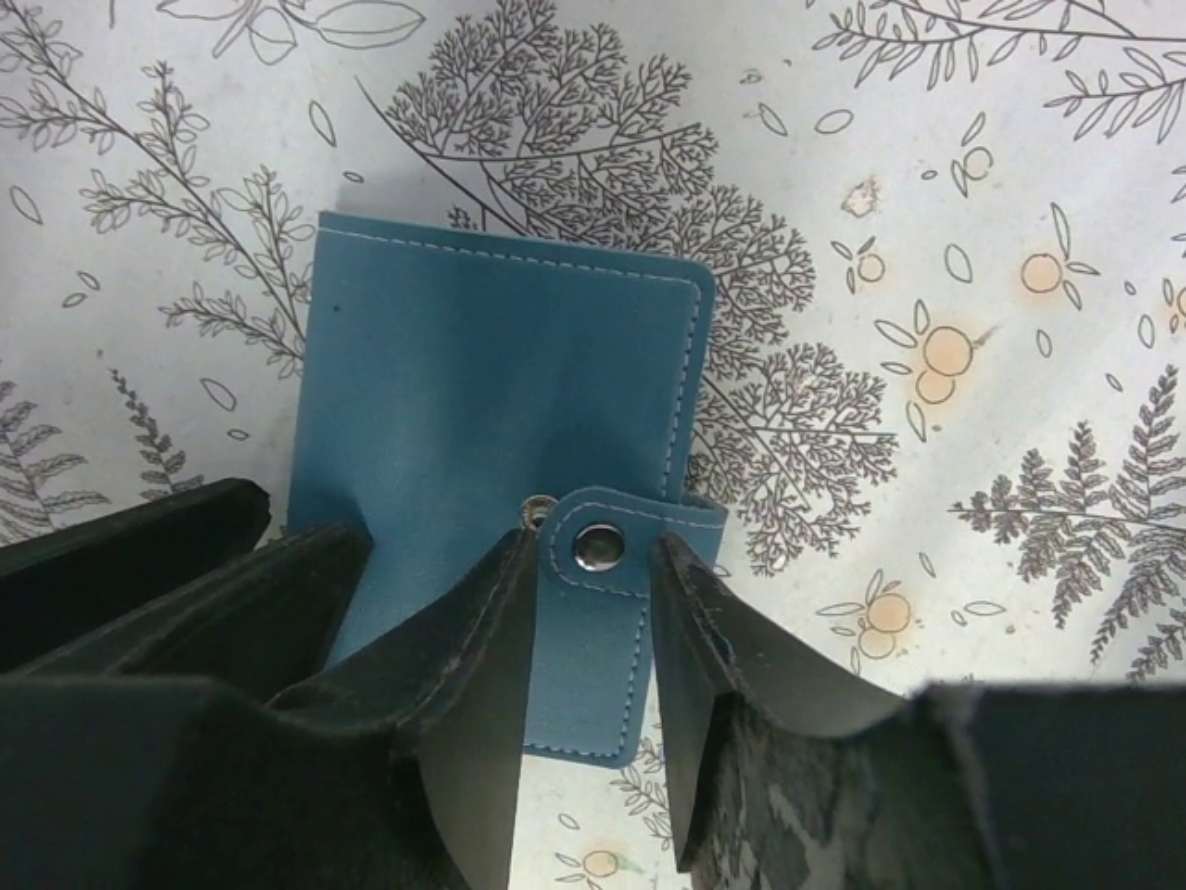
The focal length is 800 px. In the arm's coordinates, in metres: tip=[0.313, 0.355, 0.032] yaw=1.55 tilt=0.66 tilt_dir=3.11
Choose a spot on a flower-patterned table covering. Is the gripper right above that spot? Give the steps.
Flower-patterned table covering: at (1018, 199)
Where the gripper would land: (592, 547)
Error right in the image ≈ 0.087 m
Error up in the image ≈ 0.066 m
Image right, in the arm's axes = (cos(yaw), sin(yaw)) = (cos(1.55), sin(1.55)) = (0.021, 1.000)
Image up, in the arm's axes = (-sin(yaw), cos(yaw)) = (-1.000, 0.021)
Move = error right × image right + error up × image up = 0.087 × (0.021, 1.000) + 0.066 × (-1.000, 0.021) = (-0.064, 0.088) m
New position = tip + move = (0.313, 0.355) + (-0.064, 0.088) = (0.249, 0.443) m
Length of the move = √((-0.064)² + 0.088²) = 0.109 m
Lined up (within 0.02 m)? 0.109 ≥ 0.02, so no
